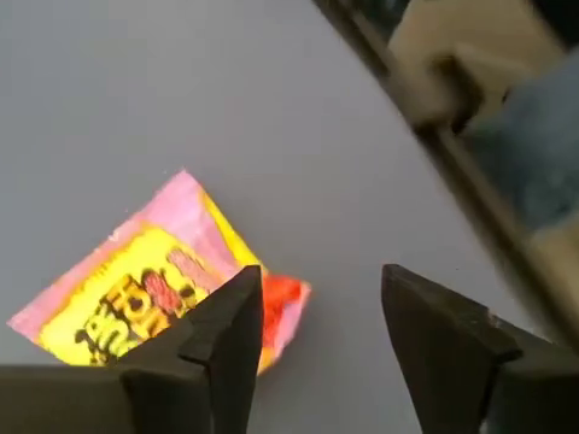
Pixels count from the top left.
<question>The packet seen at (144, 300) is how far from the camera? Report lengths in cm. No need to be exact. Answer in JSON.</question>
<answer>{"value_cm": 12}</answer>
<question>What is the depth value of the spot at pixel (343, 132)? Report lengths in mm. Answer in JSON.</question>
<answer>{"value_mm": 163}</answer>
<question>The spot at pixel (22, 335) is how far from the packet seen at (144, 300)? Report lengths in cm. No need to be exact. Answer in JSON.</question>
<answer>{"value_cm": 6}</answer>
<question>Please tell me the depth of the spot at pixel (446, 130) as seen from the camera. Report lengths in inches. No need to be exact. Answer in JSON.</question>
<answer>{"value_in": 6}</answer>
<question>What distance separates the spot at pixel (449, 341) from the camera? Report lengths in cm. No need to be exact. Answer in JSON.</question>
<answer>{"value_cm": 7}</answer>
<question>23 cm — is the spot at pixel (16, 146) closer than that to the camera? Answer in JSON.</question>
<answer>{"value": true}</answer>
